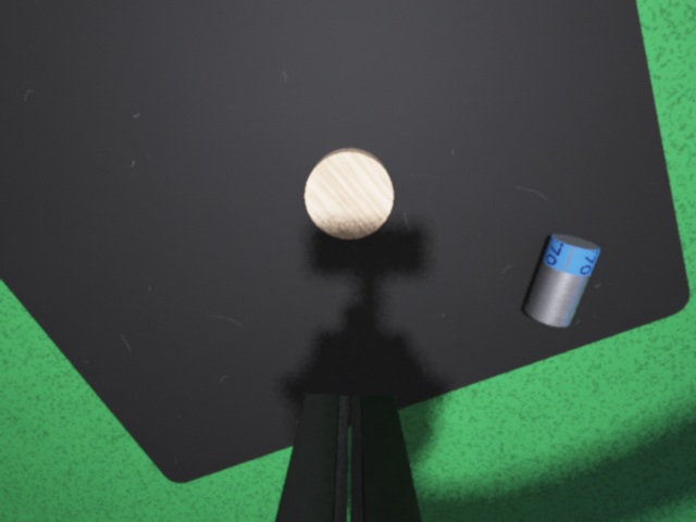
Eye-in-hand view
is the battery at <561, 280> further away than 72 cm from cam
(yes/no) -> no
Range to the cylinder at <349, 194>? A rough figure will do. -> 29 cm
Check whether pixel <686, 73> lies at a greater depth than pixel <679, 302>. (yes/no) -> no
Of pixel <259, 109> and pixel <182, 389>, which sits deeper in the scene? -> pixel <182, 389>
depth from camera for pixel <207, 307>
A rough figure will do. -> 35 cm
Compute the depth of pixel <554, 422> in camera coordinates. A rough figure will do. -> 38 cm
i need the depth for pixel <673, 338>
A rough figure will do. -> 35 cm
Using depth, how far is the battery at <561, 280> from pixel <259, 109>? A rough figure will do. -> 24 cm
